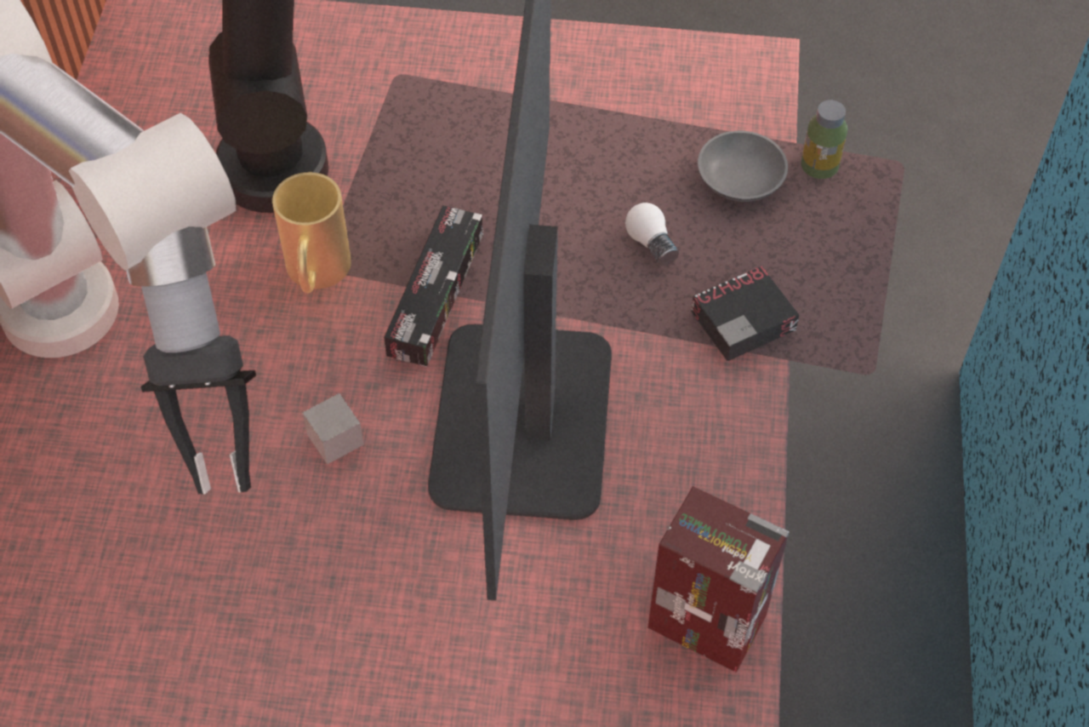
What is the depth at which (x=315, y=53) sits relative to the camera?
1925mm

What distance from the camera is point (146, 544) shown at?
1556 millimetres

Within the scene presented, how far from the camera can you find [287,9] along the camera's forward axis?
1596mm

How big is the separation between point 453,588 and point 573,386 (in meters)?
0.251

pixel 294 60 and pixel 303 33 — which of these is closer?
pixel 294 60

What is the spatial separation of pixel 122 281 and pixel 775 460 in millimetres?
715

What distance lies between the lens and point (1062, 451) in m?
1.850

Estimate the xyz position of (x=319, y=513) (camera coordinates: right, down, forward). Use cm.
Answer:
(-21.9, 14.6, 157.5)

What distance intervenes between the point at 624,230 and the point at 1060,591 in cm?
62.9

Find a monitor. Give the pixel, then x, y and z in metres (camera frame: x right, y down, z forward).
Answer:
[515, 333], at (-0.024, -0.025, 1.369)

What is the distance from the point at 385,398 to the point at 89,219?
410mm

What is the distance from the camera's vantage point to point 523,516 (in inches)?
61.91

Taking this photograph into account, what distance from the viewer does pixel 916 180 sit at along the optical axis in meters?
2.700

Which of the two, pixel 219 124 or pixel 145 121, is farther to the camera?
pixel 145 121

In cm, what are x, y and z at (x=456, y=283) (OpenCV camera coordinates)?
(-9.3, -8.4, 170.6)

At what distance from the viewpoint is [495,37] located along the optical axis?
1.941 m

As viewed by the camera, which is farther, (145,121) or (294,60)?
(145,121)

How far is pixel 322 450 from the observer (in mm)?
1596
